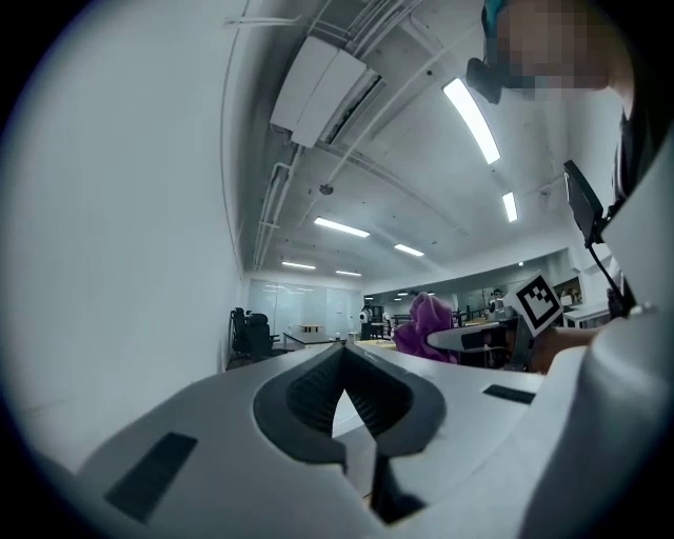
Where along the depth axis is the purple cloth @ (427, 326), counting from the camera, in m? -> 0.195
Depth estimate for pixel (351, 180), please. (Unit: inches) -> 108.5
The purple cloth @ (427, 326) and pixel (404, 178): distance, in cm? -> 302.2
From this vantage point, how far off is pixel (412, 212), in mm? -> 3483
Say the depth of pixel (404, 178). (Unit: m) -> 2.493
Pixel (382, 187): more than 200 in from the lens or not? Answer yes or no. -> no
